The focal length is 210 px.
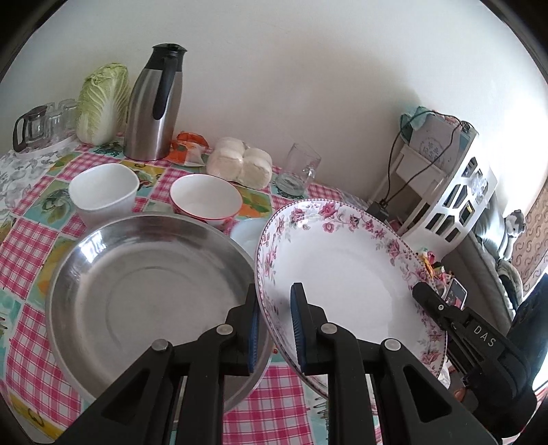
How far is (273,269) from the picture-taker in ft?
0.45

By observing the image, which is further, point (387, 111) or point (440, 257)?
point (440, 257)

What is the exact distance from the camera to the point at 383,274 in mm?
185

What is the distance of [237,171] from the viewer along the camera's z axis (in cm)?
43.4

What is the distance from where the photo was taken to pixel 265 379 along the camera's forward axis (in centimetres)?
19.8

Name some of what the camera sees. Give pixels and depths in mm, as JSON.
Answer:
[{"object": "red-rimmed bowl", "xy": [206, 199], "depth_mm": 328}, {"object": "white bowl", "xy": [103, 192], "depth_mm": 261}, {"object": "steel basin", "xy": [151, 284], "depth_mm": 199}]

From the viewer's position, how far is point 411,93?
1.633 ft

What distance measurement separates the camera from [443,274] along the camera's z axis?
0.56 metres

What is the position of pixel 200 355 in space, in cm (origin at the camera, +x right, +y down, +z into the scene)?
(-2.5, 4.1, 6.1)

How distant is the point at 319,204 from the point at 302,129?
0.51 meters

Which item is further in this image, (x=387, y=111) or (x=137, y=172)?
(x=387, y=111)

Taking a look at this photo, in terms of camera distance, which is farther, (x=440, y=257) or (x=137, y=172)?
(x=440, y=257)

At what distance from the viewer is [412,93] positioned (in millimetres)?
497

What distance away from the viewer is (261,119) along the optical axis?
55.6 cm

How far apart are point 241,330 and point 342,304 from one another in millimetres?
98

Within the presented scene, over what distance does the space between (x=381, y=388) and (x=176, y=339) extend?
183 mm

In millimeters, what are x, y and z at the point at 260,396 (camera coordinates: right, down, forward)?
(-14, 176, 180)
